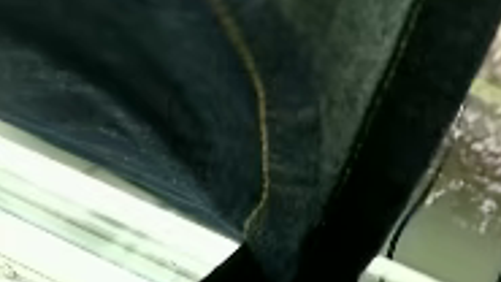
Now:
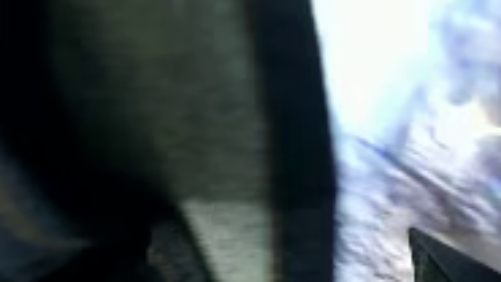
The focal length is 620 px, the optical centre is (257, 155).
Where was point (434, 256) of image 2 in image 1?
on the gripper
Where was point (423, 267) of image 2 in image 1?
on the gripper
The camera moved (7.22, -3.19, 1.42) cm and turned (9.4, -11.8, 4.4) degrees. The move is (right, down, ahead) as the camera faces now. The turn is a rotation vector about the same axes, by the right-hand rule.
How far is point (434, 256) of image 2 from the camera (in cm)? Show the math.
Match in image 1: it moves with the camera, so can't triangulate
Depth by eye ≈ 15.0 cm
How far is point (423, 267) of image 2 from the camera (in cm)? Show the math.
Match in image 1: it moves with the camera, so can't triangulate
Depth by eye ≈ 15.6 cm
